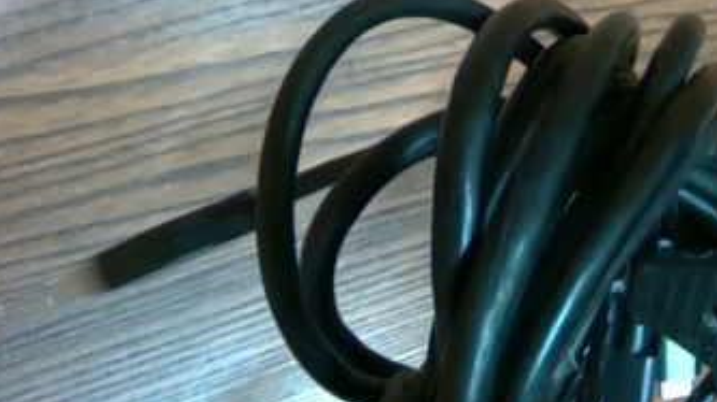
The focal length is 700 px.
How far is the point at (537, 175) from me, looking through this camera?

Around 0.084m.

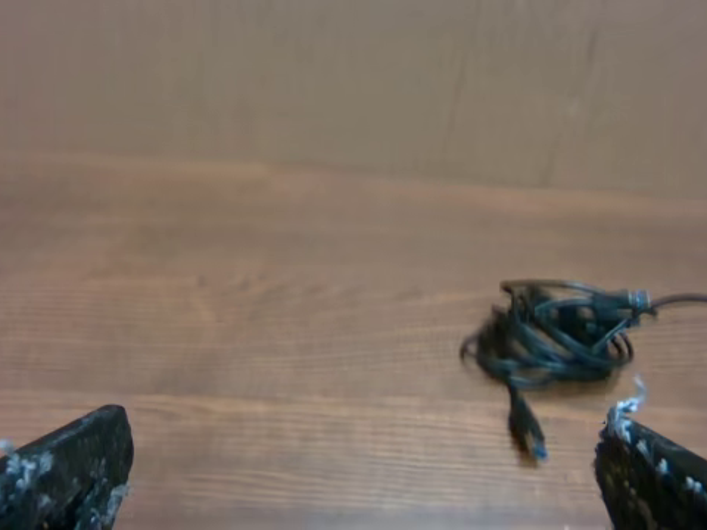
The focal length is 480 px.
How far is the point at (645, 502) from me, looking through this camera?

Around 0.078m.

